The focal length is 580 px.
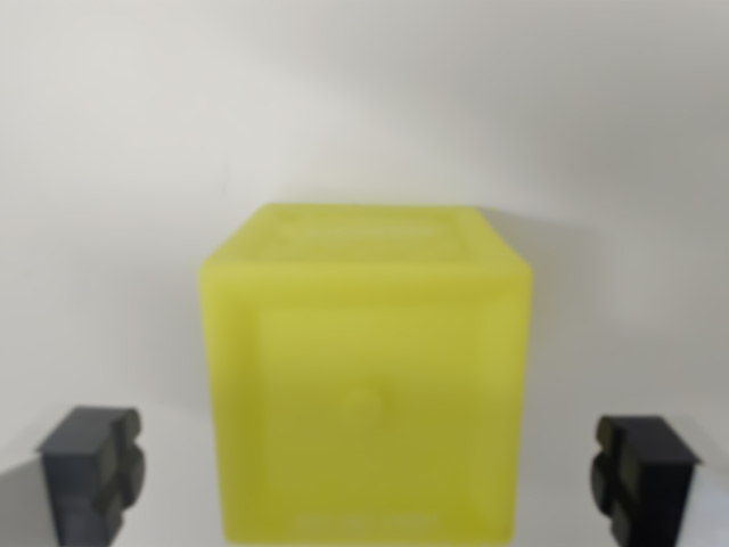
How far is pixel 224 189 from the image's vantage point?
0.467 ft

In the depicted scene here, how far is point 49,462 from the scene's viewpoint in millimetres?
86

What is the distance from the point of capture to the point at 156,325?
15.3 centimetres

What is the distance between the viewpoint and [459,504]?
0.351 feet

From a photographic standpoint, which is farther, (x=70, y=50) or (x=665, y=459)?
(x=70, y=50)

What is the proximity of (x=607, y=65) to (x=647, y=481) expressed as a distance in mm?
92

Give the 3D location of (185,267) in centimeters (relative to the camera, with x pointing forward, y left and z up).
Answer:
(14.8, 4.8, 0.2)

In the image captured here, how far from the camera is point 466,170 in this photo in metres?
0.14

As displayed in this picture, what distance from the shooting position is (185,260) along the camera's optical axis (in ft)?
0.48

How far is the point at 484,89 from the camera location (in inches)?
5.32

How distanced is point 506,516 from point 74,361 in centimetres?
11.7

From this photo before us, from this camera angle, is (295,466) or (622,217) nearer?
(295,466)

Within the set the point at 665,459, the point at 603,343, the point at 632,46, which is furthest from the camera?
the point at 603,343

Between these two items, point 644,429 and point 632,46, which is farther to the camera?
point 632,46

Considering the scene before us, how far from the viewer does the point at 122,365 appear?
156 millimetres

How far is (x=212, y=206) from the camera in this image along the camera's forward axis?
14.4 centimetres

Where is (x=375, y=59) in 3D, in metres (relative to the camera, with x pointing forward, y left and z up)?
(0.134, 0.000, 0.050)

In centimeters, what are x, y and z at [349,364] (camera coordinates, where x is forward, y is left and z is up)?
(10.0, 0.4, -1.5)

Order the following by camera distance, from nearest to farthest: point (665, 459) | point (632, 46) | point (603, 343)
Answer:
1. point (665, 459)
2. point (632, 46)
3. point (603, 343)

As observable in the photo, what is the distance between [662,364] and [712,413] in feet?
0.07

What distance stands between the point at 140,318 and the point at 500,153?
10.1cm

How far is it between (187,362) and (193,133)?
6.0 centimetres

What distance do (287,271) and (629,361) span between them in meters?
0.10
